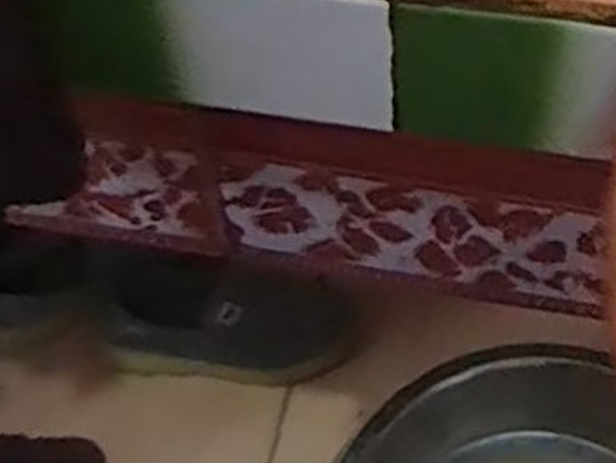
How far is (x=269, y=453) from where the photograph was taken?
38.95 inches

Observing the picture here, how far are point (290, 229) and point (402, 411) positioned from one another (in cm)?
37.9

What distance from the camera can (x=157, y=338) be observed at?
103.4 centimetres

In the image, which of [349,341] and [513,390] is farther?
[349,341]

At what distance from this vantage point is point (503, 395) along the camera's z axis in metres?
0.881

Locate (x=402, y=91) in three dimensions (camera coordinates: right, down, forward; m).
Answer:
(0.038, -0.056, 0.394)

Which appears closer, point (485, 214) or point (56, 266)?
point (485, 214)

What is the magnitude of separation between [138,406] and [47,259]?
0.567 ft

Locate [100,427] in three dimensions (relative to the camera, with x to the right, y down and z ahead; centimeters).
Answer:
(-20.5, 19.6, 103.7)

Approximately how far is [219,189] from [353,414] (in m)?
0.497

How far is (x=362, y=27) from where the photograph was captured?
389mm

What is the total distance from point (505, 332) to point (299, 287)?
214 mm

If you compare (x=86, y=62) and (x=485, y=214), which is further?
(x=485, y=214)

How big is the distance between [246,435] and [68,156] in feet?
2.046

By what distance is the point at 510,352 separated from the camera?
902mm

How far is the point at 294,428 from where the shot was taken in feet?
3.272

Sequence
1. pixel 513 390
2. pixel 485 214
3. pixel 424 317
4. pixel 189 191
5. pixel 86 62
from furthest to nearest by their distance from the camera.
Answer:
pixel 424 317
pixel 513 390
pixel 189 191
pixel 485 214
pixel 86 62

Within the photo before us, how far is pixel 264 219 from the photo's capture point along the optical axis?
551 millimetres

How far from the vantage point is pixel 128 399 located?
1040 mm

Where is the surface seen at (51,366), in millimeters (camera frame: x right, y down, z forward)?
(-255, 135, 1047)

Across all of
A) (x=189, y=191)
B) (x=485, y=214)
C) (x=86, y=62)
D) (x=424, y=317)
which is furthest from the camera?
(x=424, y=317)

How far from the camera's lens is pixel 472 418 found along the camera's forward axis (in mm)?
881

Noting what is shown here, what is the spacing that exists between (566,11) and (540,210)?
0.169 metres
